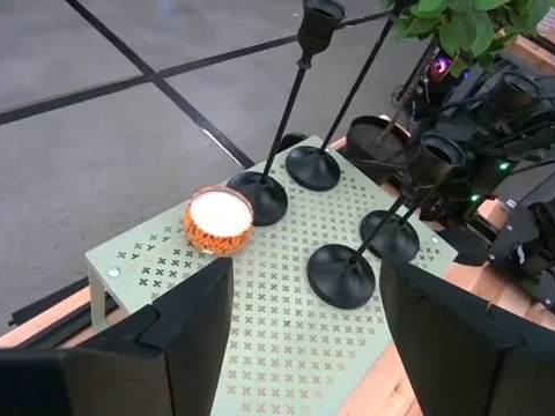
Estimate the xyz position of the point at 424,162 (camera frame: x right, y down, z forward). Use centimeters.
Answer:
(10.4, -3.2, 26.6)

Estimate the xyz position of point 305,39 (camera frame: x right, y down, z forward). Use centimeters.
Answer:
(1.9, -11.3, 25.2)

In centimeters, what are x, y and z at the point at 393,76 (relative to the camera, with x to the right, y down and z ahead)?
(97.6, -110.4, 315.3)

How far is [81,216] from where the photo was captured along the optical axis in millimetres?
1486

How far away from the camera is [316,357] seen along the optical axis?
0.327 m

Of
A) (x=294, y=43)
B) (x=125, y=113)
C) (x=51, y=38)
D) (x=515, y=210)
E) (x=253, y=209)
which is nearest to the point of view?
(x=253, y=209)

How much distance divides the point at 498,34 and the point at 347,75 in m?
2.633

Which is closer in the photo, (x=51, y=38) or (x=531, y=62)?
(x=531, y=62)

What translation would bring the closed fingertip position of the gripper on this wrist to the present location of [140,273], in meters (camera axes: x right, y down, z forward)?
(-0.131, 0.038, 0.221)

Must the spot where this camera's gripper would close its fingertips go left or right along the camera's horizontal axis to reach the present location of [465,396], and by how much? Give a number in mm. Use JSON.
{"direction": "right", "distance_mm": 25}

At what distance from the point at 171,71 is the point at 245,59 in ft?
2.009

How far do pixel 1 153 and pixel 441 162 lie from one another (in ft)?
6.133

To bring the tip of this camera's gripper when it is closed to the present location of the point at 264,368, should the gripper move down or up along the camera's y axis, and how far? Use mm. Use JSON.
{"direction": "down", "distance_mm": 113}

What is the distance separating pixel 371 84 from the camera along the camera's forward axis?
294.5cm

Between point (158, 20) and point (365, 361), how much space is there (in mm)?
3013

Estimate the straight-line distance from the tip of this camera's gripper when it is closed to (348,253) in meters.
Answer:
0.283

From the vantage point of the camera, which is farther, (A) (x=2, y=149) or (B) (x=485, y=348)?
(A) (x=2, y=149)

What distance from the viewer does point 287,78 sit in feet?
8.820

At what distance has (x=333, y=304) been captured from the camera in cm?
36.1

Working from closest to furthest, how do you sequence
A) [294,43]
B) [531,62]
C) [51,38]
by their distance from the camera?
1. [531,62]
2. [51,38]
3. [294,43]

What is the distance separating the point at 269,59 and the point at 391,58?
1.250 metres

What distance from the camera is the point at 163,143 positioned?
1.897 metres

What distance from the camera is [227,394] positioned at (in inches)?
11.28

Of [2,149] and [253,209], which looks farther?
[2,149]

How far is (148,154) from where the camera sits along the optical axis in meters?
1.818

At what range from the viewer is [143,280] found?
327 millimetres

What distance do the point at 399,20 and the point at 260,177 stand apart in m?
0.273
